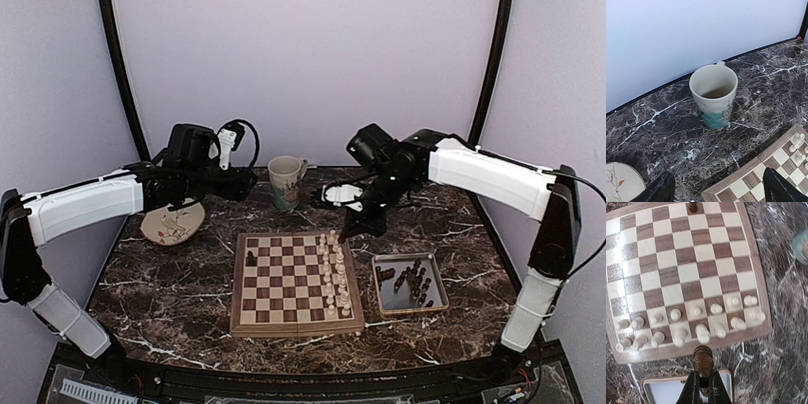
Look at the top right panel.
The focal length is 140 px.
Looking down the gripper's axis, how far ahead of the tips is the round plate near x=612, y=185? 8.7 cm
What's the image-vertical offset of the round plate near x=612, y=185 from the gripper's line in the wrist camera? Down: 21.5 cm
In which lateral direction, left or right, does the round plate near x=612, y=185 sit relative to the gripper? Left
